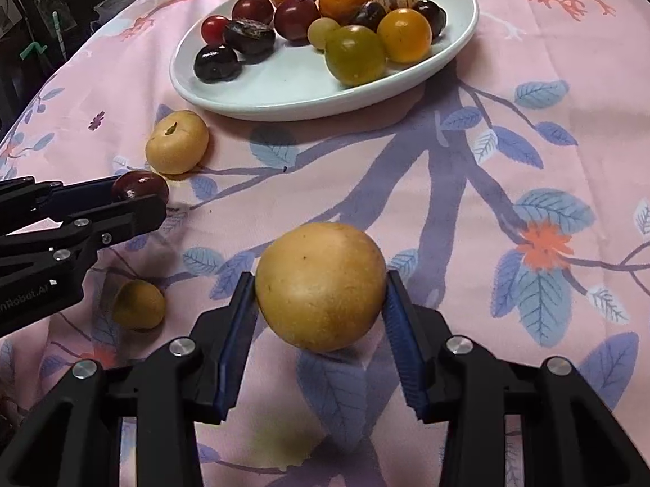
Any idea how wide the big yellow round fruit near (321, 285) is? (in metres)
0.041 m
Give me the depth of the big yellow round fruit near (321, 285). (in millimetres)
100 mm
